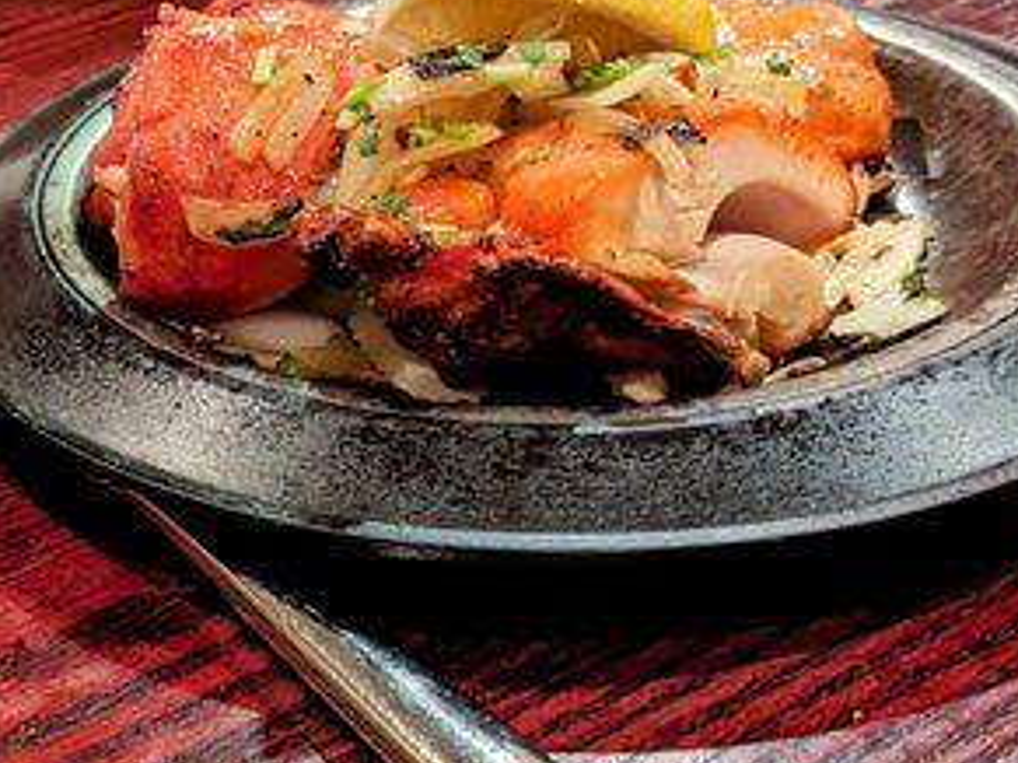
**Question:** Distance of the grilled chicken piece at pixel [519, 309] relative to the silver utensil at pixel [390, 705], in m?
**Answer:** 0.087 m

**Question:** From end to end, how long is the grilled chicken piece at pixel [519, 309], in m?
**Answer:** 0.091 m

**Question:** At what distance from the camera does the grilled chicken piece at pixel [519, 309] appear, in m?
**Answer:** 0.564 m

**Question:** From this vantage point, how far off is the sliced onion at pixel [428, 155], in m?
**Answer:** 0.600 m

